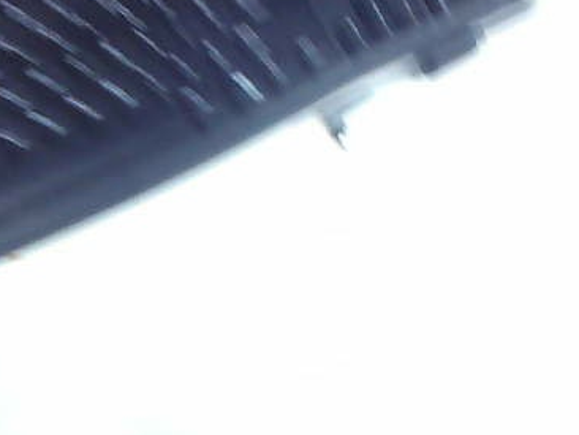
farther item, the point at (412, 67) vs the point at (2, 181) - the point at (412, 67)
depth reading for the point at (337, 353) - 36.4 cm
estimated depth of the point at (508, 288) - 39.6 cm
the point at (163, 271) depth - 36.5 cm
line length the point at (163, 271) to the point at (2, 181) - 8.5 cm
